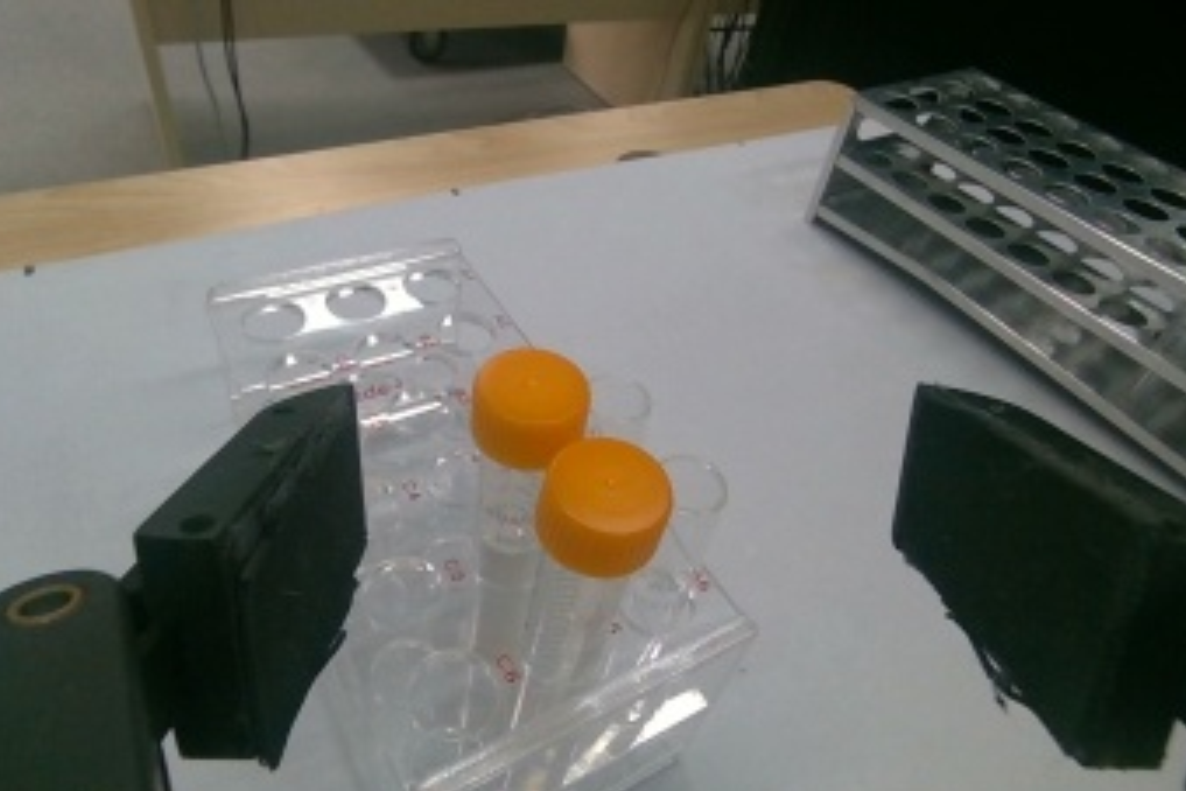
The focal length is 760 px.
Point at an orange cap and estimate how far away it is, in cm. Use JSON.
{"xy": [606, 484], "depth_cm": 11.9}
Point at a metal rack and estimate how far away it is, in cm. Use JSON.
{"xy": [1107, 246], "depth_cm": 30.4}
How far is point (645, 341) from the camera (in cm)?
33.6
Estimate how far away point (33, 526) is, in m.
0.237
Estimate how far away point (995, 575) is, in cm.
8.5
